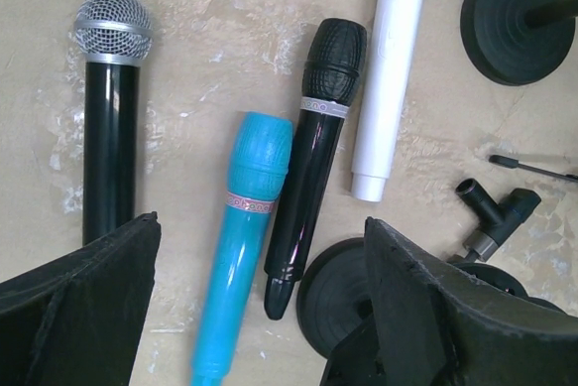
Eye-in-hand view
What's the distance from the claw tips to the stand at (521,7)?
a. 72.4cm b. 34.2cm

b

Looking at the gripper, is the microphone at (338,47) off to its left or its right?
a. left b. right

b

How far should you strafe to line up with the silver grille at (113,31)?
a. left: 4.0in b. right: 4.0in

a

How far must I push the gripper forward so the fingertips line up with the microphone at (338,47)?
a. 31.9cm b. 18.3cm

b

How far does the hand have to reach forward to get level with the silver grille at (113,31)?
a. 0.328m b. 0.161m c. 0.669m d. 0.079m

b

